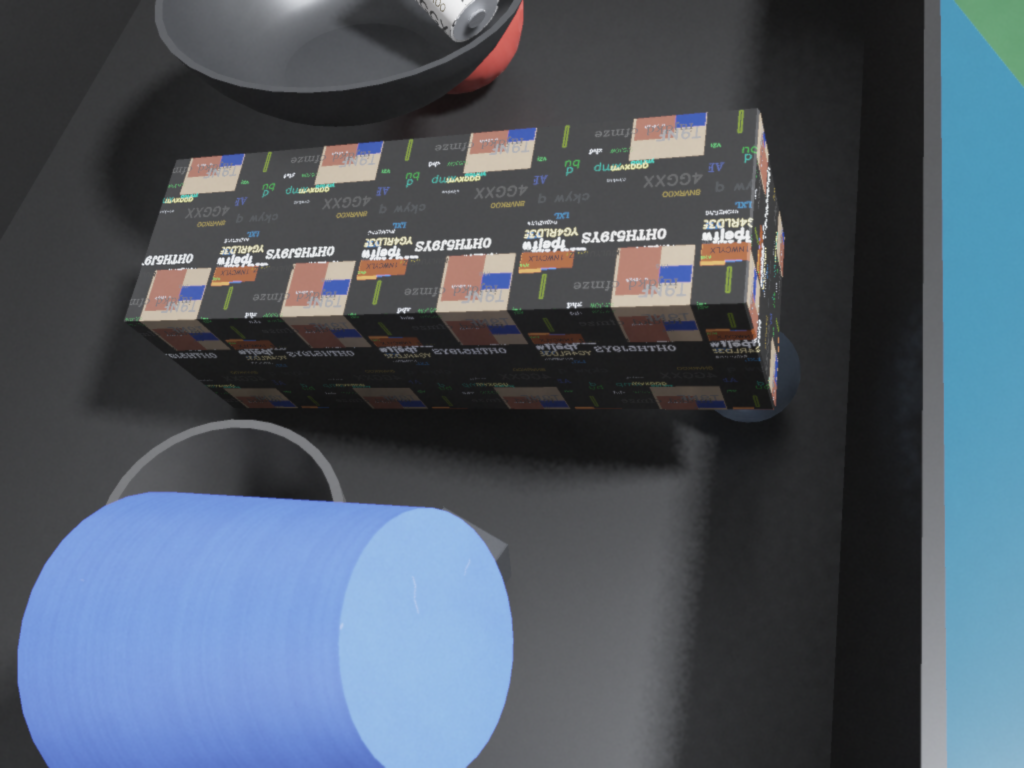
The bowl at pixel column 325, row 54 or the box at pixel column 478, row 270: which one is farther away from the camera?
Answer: the bowl
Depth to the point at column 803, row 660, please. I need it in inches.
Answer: 15.4 inches
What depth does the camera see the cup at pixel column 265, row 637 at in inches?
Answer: 8.7 inches
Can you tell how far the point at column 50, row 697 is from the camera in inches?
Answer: 9.8 inches
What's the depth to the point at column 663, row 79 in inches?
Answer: 22.0 inches
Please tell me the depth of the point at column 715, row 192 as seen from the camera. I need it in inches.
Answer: 13.5 inches
